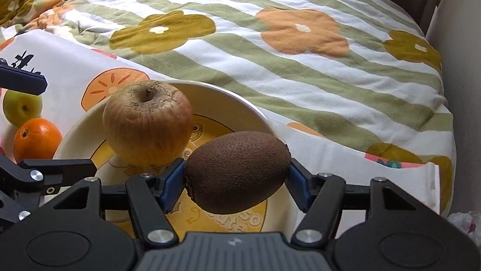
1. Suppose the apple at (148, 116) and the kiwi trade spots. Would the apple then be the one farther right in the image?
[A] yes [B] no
[A] yes
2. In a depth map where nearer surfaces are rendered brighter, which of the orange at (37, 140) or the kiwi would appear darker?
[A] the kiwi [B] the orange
[B] the orange
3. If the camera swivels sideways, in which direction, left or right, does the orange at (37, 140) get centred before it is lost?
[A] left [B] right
[A] left
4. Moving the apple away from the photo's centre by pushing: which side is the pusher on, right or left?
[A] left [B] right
[B] right
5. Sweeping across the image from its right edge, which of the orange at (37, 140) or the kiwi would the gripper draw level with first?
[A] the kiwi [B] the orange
[A] the kiwi
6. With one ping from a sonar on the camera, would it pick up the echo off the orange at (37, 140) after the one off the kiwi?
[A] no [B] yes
[B] yes
